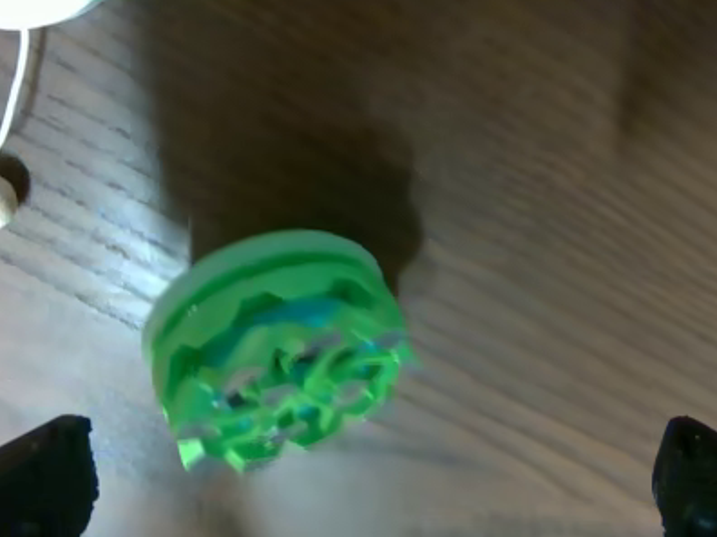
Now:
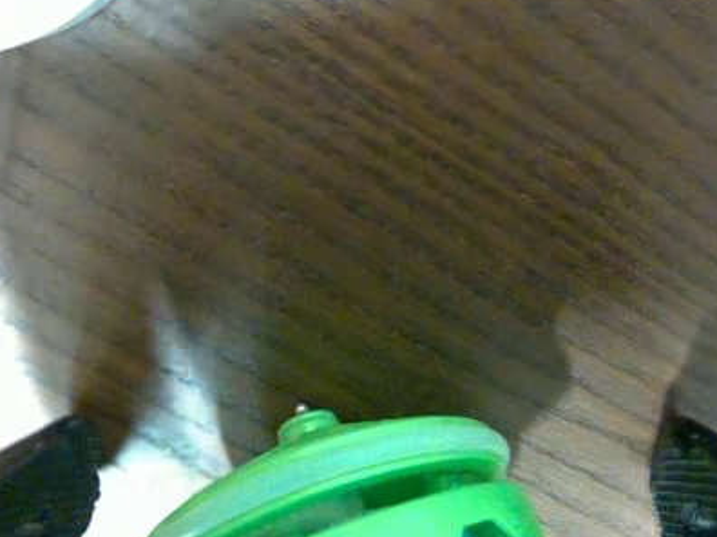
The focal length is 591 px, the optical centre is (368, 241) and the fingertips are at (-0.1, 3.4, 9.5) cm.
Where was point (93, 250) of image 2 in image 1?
[107, 161]
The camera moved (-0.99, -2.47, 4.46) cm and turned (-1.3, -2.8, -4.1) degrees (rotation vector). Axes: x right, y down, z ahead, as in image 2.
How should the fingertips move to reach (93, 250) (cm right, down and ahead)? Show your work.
Match in image 1: (107, 161)
Lens distortion: small
Corrected for the turn = (107, 161) rotated by (1.3, 2.8, 4.1) degrees = (147, 132)
Parallax in y = 132 - 250 = -118 px
Pixels from centre = 132 - 241 = -109 px
Depth = (focal length · move down - pixels from centre · move ahead) / parallax = (591 · (-2.47) - (-109) · 4.46) / (-118) = (-1459.77 - (-486.14)) / (-118) = -973.63 / (-118) = 8.3 cm
Right of the camera = (x - centre x) · depth / focal length = (93 - 368) · 8.3 / 591 = -3.9 cm
Down from the camera = (y - centre y) · depth / focal length = (250 - 241) · 8.3 / 591 = 0.1 cm
Offset = (right, down, depth) - fingertips = (-3.9, 0.1, 8.3) - (-0.1, 3.4, 9.5) = (-3.8, -3.3, -1.2) cm
Between the fingers? no
